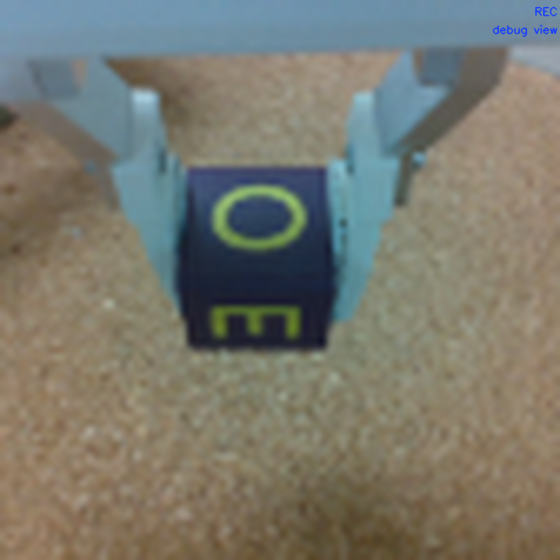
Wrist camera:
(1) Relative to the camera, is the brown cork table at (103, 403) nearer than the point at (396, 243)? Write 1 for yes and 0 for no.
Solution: 1
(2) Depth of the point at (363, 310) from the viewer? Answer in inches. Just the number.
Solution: 12.7
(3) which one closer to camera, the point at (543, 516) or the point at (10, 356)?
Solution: point at (543, 516)
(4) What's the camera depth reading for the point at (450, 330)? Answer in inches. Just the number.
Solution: 12.4
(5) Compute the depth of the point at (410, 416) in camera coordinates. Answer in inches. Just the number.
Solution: 11.4
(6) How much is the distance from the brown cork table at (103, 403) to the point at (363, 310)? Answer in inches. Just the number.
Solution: 4.8
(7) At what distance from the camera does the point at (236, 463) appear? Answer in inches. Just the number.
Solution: 10.9
